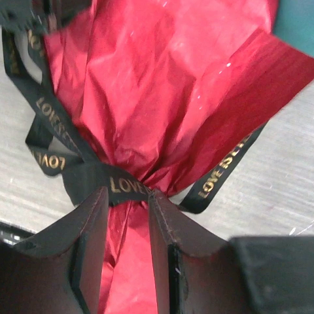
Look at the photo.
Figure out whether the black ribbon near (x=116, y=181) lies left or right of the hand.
Left.

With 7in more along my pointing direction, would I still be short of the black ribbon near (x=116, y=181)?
No.

